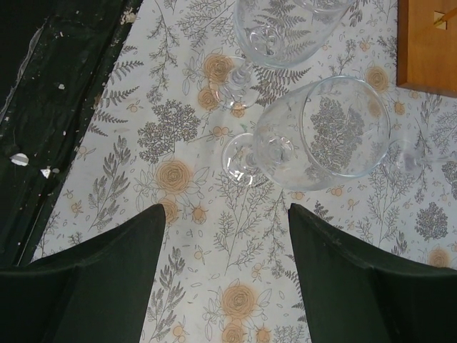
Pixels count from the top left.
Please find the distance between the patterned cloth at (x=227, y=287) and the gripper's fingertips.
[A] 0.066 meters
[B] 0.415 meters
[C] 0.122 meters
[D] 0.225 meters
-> [D] 0.225 meters
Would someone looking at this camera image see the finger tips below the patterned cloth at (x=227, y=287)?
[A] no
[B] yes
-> [A] no
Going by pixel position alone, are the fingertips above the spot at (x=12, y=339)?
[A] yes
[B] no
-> [A] yes
